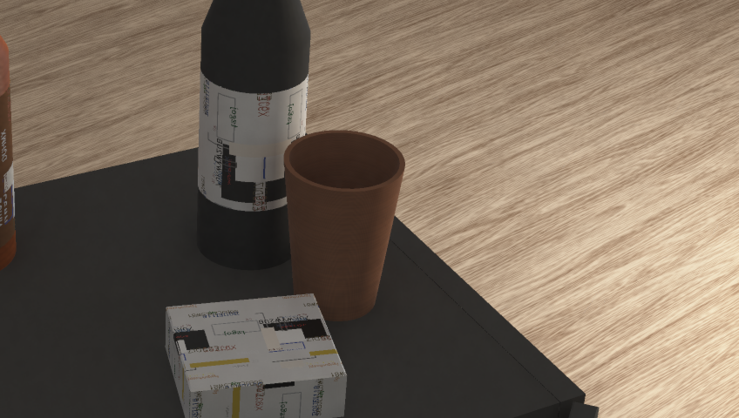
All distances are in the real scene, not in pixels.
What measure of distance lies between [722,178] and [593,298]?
1.056 ft

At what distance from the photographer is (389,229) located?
100.2cm

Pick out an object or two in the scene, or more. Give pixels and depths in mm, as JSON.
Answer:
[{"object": "cup", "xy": [340, 218], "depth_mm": 975}]

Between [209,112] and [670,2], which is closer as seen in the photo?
[209,112]

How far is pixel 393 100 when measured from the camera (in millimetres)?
2286

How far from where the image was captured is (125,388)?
37.62 inches

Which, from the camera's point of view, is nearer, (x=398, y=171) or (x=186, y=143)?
(x=398, y=171)

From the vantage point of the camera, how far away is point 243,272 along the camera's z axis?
1.055 m

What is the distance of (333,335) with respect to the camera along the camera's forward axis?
1008mm

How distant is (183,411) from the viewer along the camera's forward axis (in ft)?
3.089

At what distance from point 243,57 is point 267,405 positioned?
19.0 cm

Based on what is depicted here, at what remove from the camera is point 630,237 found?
6.730 feet

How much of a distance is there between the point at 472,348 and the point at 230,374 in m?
0.150

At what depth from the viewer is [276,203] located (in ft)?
3.409

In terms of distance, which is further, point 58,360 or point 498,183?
point 498,183

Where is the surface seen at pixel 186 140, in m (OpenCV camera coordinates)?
(-0.215, -0.080, 2.166)

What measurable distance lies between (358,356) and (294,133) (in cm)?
13.0

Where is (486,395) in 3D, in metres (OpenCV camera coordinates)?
(0.062, 0.099, 0.972)
